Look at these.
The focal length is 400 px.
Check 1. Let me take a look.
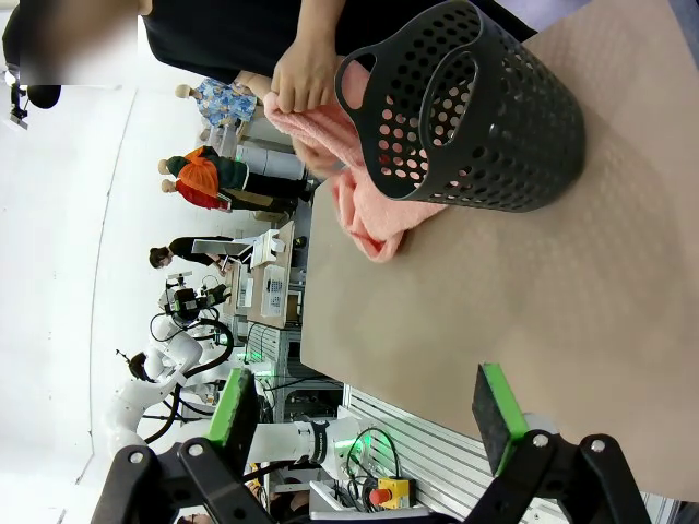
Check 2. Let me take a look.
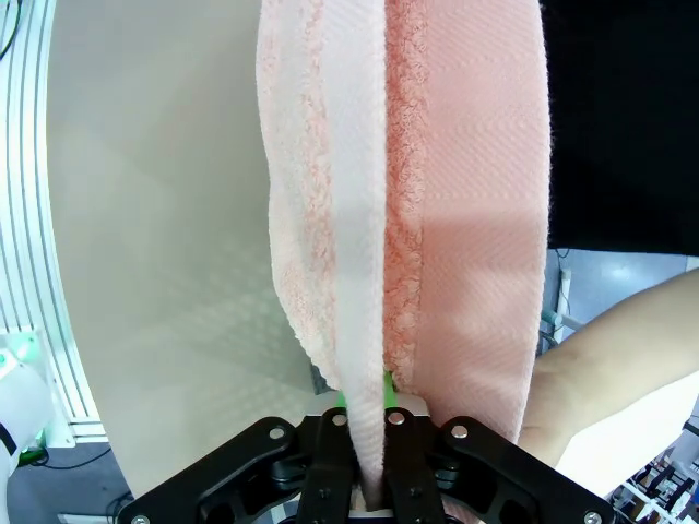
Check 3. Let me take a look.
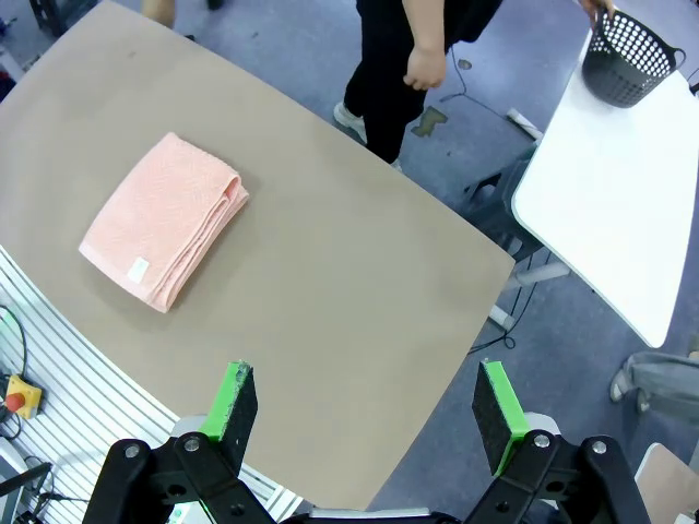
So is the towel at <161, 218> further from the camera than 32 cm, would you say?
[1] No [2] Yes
[2]
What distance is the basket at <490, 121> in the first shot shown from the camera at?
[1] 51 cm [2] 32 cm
[2]
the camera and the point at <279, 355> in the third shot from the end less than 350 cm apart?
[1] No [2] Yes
[2]
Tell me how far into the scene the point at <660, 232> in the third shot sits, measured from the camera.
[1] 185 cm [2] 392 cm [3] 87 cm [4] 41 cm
[3]
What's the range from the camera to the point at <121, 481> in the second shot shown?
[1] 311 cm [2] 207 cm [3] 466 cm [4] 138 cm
[4]
